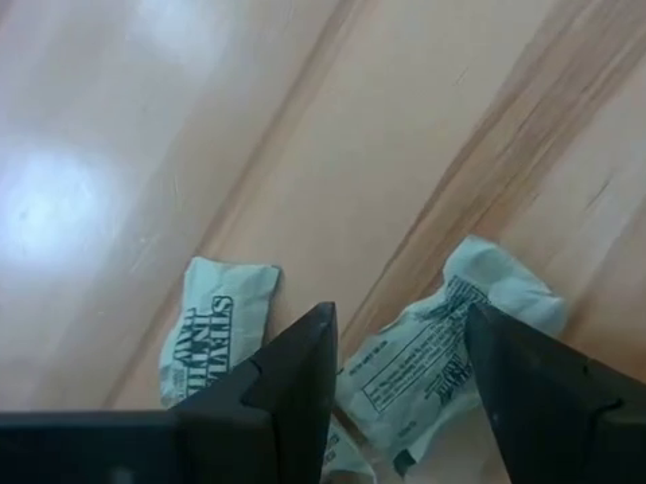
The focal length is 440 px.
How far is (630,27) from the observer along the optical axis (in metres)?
0.095

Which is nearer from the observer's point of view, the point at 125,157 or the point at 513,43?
the point at 513,43

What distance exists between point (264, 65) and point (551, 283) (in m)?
0.104

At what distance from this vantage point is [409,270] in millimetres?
114

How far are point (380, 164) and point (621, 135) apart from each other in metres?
0.059

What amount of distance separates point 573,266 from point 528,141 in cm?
3.2

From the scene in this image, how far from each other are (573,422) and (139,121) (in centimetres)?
15.5

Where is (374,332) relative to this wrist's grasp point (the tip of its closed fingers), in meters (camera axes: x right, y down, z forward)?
(-0.007, 0.004, 0.009)

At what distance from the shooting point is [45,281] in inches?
6.75

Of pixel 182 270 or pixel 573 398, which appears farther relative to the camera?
pixel 182 270

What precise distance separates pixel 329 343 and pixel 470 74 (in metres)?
0.077

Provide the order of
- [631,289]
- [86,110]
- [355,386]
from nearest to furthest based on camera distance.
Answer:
[631,289]
[355,386]
[86,110]

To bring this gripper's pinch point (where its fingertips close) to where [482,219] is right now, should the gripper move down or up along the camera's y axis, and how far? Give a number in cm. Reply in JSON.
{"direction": "up", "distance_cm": 2.6}

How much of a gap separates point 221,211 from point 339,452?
79 mm

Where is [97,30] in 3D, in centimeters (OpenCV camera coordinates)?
(-8.2, -7.8, 16.9)

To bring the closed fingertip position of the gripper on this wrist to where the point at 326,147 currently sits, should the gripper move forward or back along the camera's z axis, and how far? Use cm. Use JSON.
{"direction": "forward", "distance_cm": 1.9}

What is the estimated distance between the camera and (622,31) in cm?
9.6

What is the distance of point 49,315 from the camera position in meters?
0.169

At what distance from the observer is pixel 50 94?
0.177 meters

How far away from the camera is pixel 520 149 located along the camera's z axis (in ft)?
0.342

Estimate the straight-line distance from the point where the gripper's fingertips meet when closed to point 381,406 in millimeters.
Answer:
22

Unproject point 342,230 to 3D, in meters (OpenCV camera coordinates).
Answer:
(0.006, -0.003, 0.123)

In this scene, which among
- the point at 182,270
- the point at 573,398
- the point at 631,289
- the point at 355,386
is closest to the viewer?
the point at 573,398

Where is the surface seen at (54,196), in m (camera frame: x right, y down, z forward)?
(-0.100, -0.017, 0.172)

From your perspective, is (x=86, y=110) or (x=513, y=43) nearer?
(x=513, y=43)

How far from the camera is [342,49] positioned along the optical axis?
0.414ft

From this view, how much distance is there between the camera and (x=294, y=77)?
132 mm
